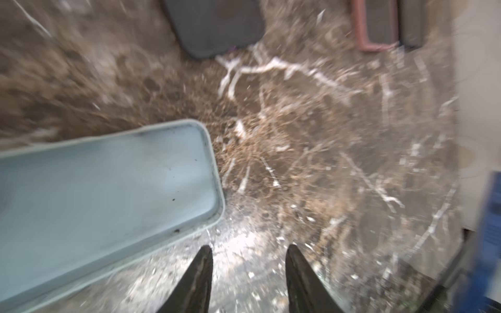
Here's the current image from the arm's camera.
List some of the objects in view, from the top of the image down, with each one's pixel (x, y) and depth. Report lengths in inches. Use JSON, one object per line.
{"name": "black smartphone", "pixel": [412, 14], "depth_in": 10.2}
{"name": "red rectangular device", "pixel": [375, 23], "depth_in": 8.6}
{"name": "dark gray rectangular object", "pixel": [203, 29], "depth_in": 4.9}
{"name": "light blue tray", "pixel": [74, 214], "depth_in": 4.0}

